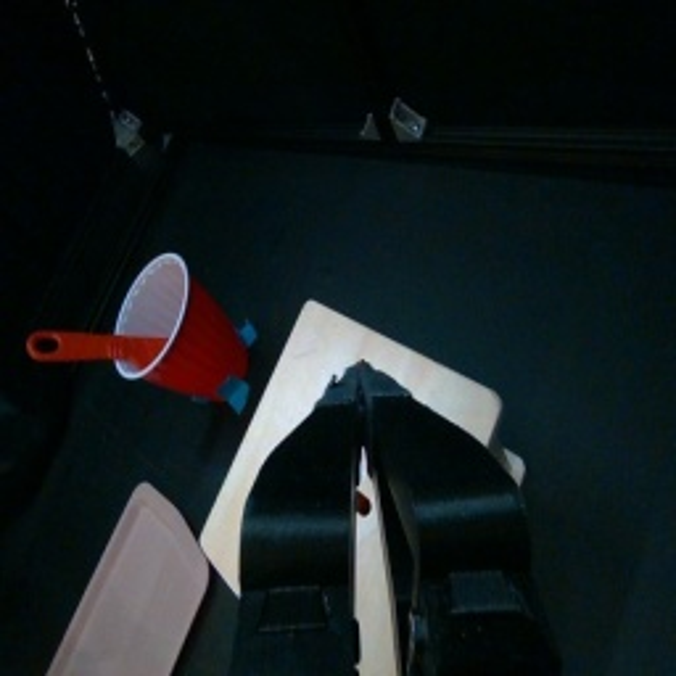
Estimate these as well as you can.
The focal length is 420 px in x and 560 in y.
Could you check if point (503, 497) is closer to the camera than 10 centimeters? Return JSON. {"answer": true}
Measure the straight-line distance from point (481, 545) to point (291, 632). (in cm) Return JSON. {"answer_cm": 3.4}
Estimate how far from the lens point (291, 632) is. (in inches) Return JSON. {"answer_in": 2.8}
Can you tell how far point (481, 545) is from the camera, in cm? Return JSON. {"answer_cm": 7.2}
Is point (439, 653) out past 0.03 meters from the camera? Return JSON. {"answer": true}
